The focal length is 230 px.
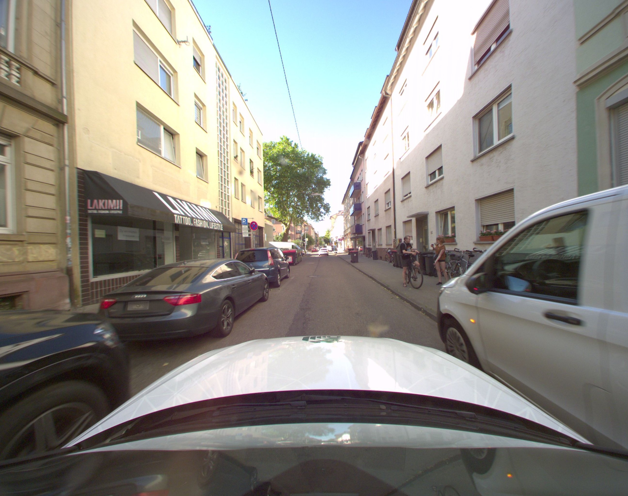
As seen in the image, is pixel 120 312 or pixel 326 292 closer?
pixel 120 312

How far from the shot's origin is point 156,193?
27.7 ft

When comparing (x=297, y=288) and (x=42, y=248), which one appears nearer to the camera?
(x=42, y=248)

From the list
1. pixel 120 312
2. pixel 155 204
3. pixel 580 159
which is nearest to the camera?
pixel 120 312

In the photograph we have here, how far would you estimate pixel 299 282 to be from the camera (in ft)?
34.6

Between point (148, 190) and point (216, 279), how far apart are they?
236 inches

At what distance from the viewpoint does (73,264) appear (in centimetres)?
588

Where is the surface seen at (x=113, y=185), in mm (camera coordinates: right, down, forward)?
(-5641, -1669, 6479)

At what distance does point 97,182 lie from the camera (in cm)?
642

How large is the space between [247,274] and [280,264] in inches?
162

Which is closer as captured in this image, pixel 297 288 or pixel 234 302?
pixel 234 302

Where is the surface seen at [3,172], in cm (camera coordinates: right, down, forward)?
(-700, -164, 523)

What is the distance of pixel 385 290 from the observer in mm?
8127

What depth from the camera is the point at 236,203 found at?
17.4 meters

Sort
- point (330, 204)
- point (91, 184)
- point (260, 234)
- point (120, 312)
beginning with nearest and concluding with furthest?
1. point (120, 312)
2. point (91, 184)
3. point (260, 234)
4. point (330, 204)

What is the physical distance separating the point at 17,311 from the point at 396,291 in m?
7.65

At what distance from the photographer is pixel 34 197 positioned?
17.0 feet

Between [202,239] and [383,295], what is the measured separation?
9.82 m

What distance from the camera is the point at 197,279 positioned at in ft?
12.5

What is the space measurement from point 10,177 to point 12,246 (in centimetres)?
148

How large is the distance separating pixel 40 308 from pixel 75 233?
5.96 metres

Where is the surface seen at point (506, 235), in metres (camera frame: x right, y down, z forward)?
(1.64, -0.09, 2.05)

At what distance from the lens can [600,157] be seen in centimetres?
432
